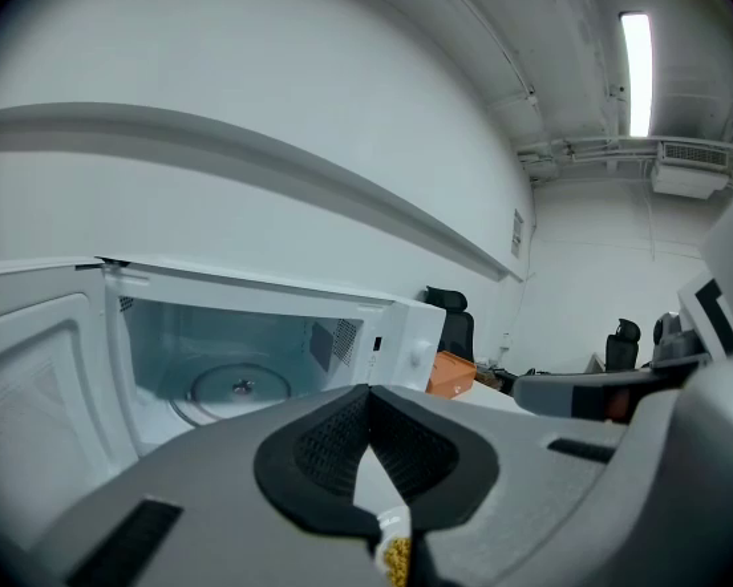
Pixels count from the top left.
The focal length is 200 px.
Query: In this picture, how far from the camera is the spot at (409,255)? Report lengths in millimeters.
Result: 1277 millimeters
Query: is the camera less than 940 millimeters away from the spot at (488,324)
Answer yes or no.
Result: no
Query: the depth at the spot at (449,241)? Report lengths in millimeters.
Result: 1486 millimeters
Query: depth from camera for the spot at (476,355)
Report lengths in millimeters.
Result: 2102 millimeters
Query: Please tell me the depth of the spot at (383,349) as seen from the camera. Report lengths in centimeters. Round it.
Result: 29 centimeters
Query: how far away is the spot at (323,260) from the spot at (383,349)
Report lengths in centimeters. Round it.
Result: 75 centimeters
